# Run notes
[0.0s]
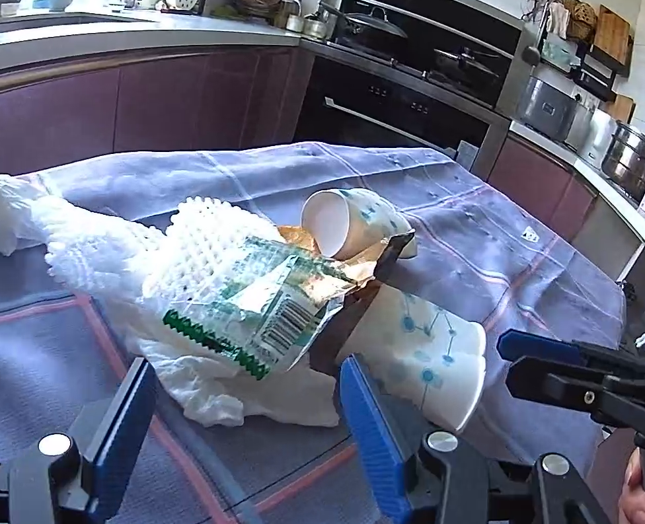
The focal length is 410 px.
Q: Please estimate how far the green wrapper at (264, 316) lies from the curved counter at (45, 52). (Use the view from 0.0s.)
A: 603mm
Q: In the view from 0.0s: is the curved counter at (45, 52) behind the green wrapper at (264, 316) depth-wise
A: Yes
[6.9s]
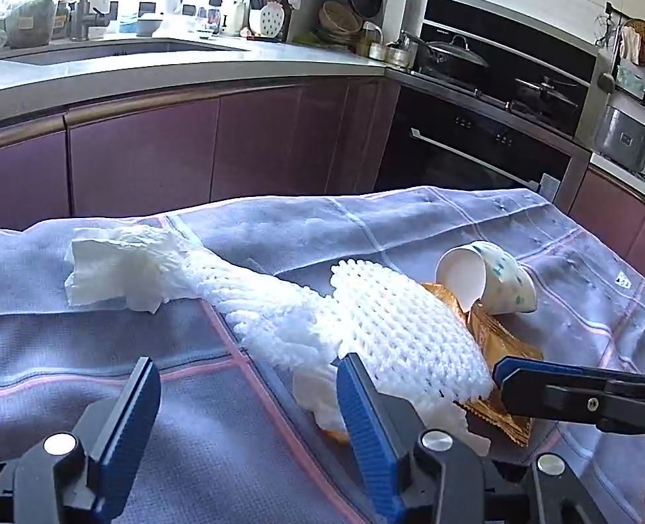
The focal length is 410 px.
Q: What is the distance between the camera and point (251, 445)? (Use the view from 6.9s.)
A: 180mm
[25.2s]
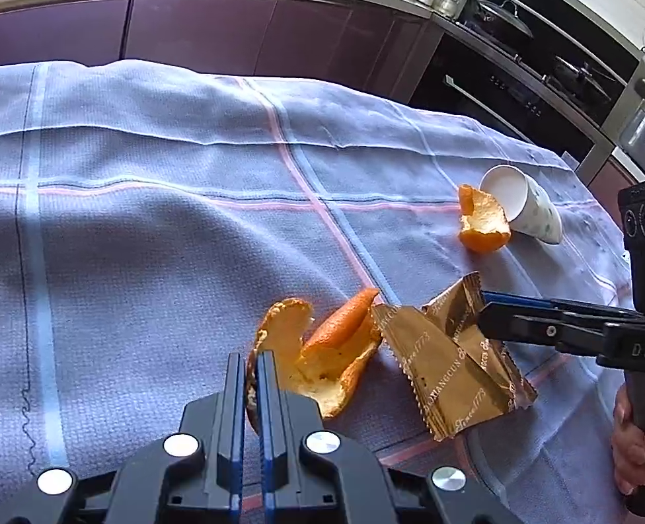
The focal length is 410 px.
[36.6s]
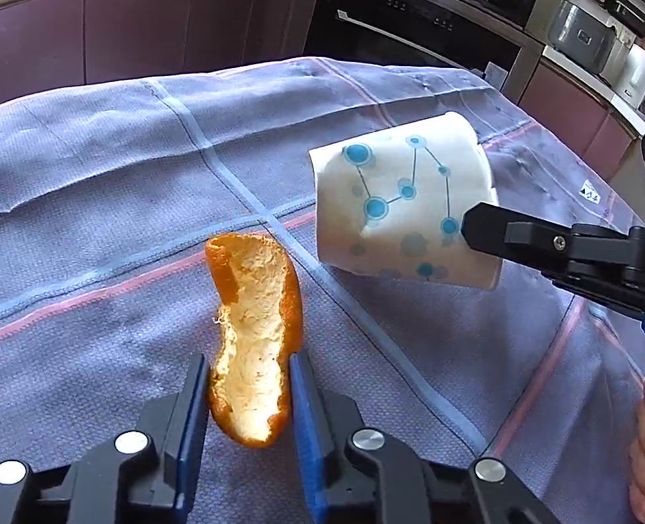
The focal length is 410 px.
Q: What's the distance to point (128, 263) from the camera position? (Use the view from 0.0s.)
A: 165mm
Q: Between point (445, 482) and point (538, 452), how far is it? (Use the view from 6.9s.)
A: 205mm
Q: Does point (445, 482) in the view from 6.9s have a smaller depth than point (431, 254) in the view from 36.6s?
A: Yes
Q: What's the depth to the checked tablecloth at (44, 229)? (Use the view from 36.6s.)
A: 150mm
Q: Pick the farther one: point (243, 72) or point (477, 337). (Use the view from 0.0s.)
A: Point (243, 72)
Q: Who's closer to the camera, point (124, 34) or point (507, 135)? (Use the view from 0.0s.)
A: Point (124, 34)
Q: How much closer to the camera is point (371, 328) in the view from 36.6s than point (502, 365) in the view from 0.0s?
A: 106mm
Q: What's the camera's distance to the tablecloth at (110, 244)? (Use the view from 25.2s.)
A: 152mm
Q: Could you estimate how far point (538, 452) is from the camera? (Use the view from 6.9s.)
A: 216mm
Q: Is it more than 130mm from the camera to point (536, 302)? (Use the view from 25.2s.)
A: Yes
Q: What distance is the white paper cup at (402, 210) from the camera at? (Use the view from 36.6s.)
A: 158mm
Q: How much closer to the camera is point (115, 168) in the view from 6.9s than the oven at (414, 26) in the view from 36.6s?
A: 714mm
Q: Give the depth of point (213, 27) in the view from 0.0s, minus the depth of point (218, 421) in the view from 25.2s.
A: 951mm
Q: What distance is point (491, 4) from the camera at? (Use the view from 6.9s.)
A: 1586mm
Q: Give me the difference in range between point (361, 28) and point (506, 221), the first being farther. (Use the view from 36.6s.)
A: 1176mm
